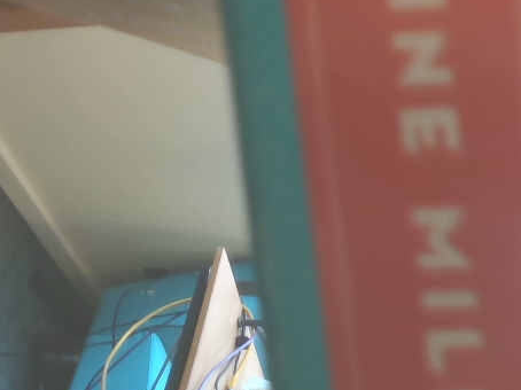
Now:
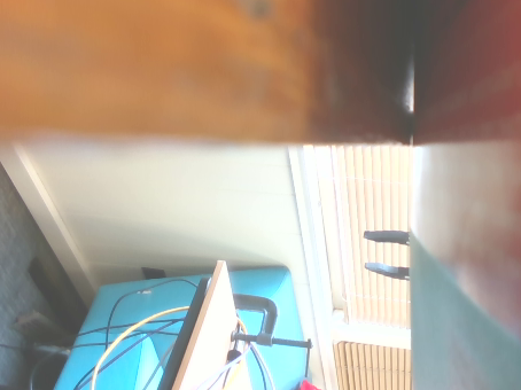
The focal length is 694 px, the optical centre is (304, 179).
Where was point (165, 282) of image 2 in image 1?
[167, 279]
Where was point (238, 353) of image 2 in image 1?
[245, 339]
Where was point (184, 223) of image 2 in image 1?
[181, 219]
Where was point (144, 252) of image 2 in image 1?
[144, 253]
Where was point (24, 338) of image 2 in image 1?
[32, 348]
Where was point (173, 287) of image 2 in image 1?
[176, 283]
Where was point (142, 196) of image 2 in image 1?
[137, 196]
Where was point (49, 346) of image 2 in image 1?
[58, 355]
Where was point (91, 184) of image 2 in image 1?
[84, 188]
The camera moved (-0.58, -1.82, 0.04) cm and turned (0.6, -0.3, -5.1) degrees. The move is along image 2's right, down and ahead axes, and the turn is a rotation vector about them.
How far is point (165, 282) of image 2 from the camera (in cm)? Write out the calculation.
In image 1: (167, 279)
Lens distortion: small
Without the rotation = (167, 279) rotated by (-0.6, 0.3, 5.1) degrees = (162, 274)
Parallax in y = 274 - 282 = -8 px, too small to triangulate
Depth ~ 199.2 cm
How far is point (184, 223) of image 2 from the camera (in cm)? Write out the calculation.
In image 1: (181, 219)
Lens distortion: small
Without the rotation = (181, 219) rotated by (-0.6, 0.3, 5.1) degrees = (181, 215)
Parallax in y = 215 - 223 = -8 px, too small to triangulate
Depth ~ 187.4 cm
